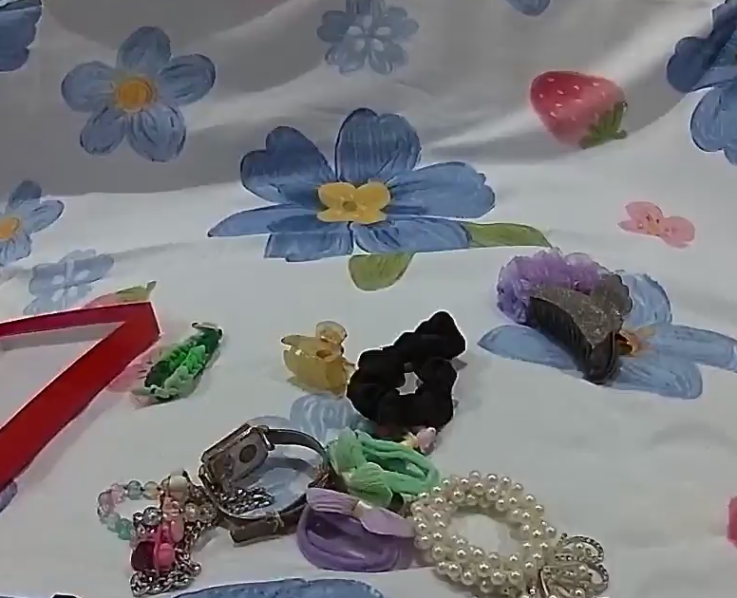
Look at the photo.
Question: I'd like the distance from the camera to pixel (x=371, y=434). Reply in plain English.
Answer: I'd say 0.292 meters.

Question: I'd like the distance from the camera to pixel (x=735, y=142). Reply in plain English.
Answer: I'd say 0.546 meters.

Question: I'd like the distance from the camera to pixel (x=349, y=565). Reply in plain English.
Answer: I'd say 0.207 meters.

Question: I'd like the distance from the camera to pixel (x=516, y=583). Reply in plain English.
Answer: I'd say 0.185 meters.

